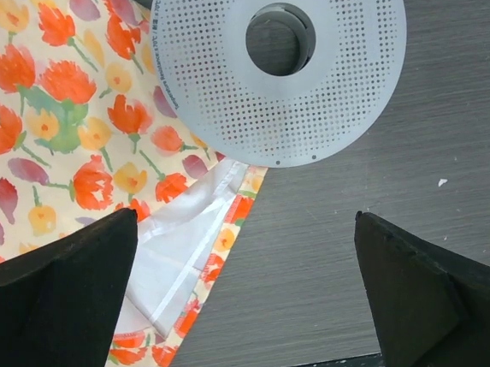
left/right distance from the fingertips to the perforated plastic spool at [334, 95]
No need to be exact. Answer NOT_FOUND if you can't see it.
Centering the tool tip on the perforated plastic spool at [334, 95] calls for a sideways translation of 7 cm to the right.
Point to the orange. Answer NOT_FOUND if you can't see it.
NOT_FOUND
